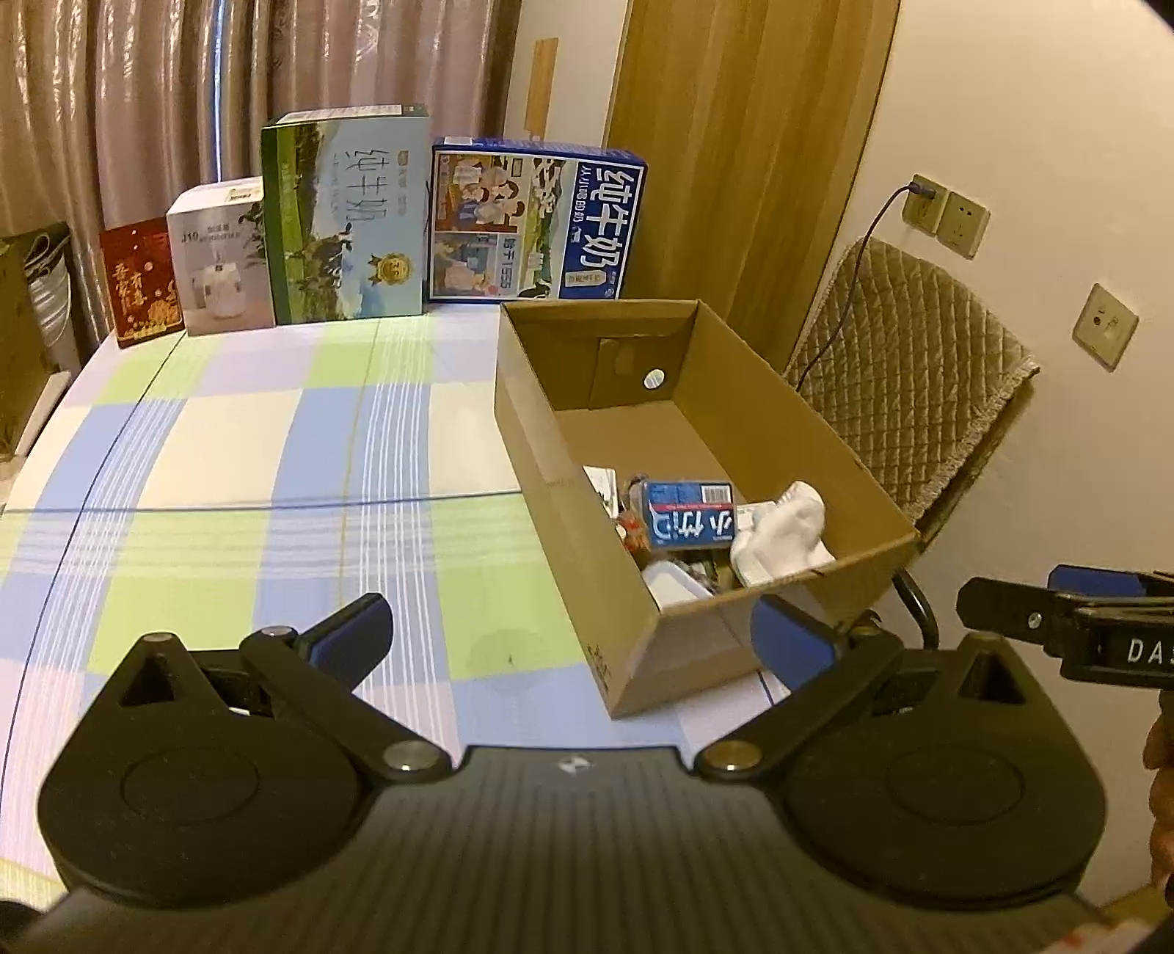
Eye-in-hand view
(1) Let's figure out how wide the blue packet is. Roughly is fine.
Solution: 0.05 metres or so.
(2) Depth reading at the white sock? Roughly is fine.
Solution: Around 0.37 metres.
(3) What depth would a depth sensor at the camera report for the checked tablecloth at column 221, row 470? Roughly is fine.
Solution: Roughly 0.42 metres.
